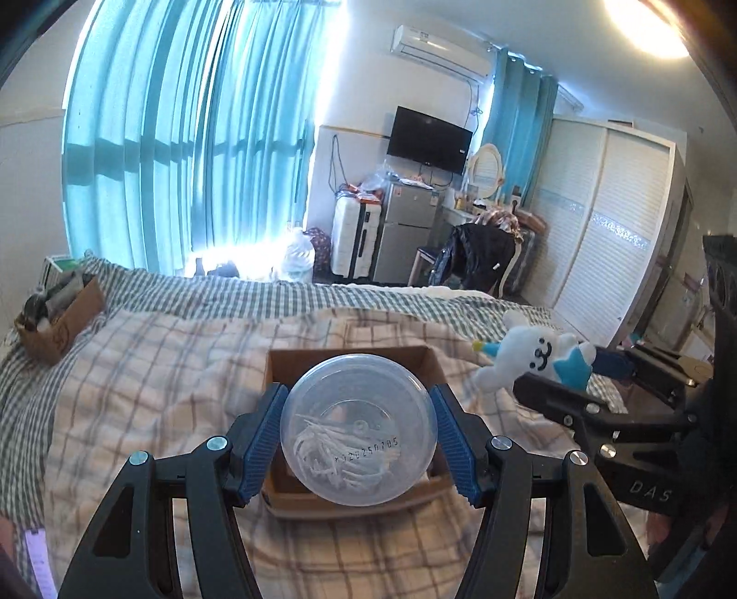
Find the distance between point [246, 522] and point [468, 208]. (in metres) -> Around 2.51 meters.
does the camera sit more than 4.4 meters from point [326, 275]
Yes or no? -> No.
Give me the depth of point [467, 511]. (in metres) -> Around 0.28 meters.
Depth estimate for point [468, 208], please. (in metres) -> Around 2.19 meters.
Does the camera see point [246, 522] from a shorter distance than point [433, 118]? Yes or no? -> Yes.
Please tell me the depth of point [354, 428] as seen from the camera. (in metres) -> Around 0.10 meters.
